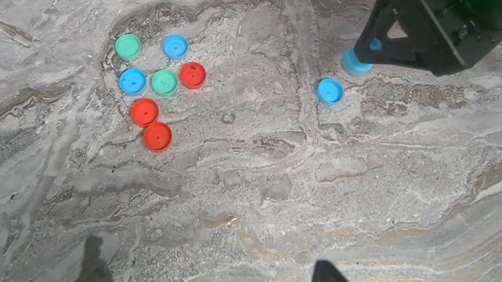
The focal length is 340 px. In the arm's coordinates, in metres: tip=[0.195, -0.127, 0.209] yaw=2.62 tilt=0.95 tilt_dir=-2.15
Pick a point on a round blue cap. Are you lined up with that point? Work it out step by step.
Round blue cap: at (331, 88)
Going straight down, the gripper lands at: (192, 278)
Gap right in the image ≈ 0.141 m
Gap up in the image ≈ 0.165 m
Image right, in the arm's axes = (cos(yaw), sin(yaw)) = (cos(2.62), sin(2.62)) = (-0.867, 0.498)
Image up, in the arm's axes = (-sin(yaw), cos(yaw)) = (-0.498, -0.867)
Move = gap right × image right + gap up × image up = 0.141 × (-0.867, 0.498) + 0.165 × (-0.498, -0.867) = (-0.204, -0.073) m
Goal = tip + move = (0.195, -0.127) + (-0.204, -0.073) = (-0.009, -0.200) m
Length of the move = √((-0.204)² + (-0.073)²) = 0.217 m
Lined up (within 0.02 m)? 0.217 ≥ 0.02, so no
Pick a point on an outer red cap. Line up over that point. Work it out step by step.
Outer red cap: at (194, 72)
Going straight down, the gripper lands at: (192, 278)
Gap right in the image ≈ -0.001 m
Gap up in the image ≈ 0.179 m
Image right, in the arm's axes = (cos(yaw), sin(yaw)) = (cos(2.62), sin(2.62)) = (-0.867, 0.498)
Image up, in the arm's axes = (-sin(yaw), cos(yaw)) = (-0.498, -0.867)
Move = gap right × image right + gap up × image up = -0.001 × (-0.867, 0.498) + 0.179 × (-0.498, -0.867) = (-0.088, -0.156) m
Goal = tip + move = (0.195, -0.127) + (-0.088, -0.156) = (0.107, -0.283) m
Length of the move = √((-0.088)² + (-0.156)²) = 0.179 m
Already lined up (within 0.02 m)? 0.179 ≥ 0.02, so no
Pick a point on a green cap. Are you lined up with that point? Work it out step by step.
Green cap: at (164, 78)
Going straight down, the gripper lands at: (192, 278)
Gap right in the image ≈ -0.031 m
Gap up in the image ≈ 0.171 m
Image right, in the arm's axes = (cos(yaw), sin(yaw)) = (cos(2.62), sin(2.62)) = (-0.867, 0.498)
Image up, in the arm's axes = (-sin(yaw), cos(yaw)) = (-0.498, -0.867)
Move = gap right × image right + gap up × image up = -0.031 × (-0.867, 0.498) + 0.171 × (-0.498, -0.867) = (-0.058, -0.164) m
Goal = tip + move = (0.195, -0.127) + (-0.058, -0.164) = (0.137, -0.291) m
Length of the move = √((-0.058)² + (-0.164)²) = 0.174 m
Lined up (within 0.02 m)? 0.174 ≥ 0.02, so no
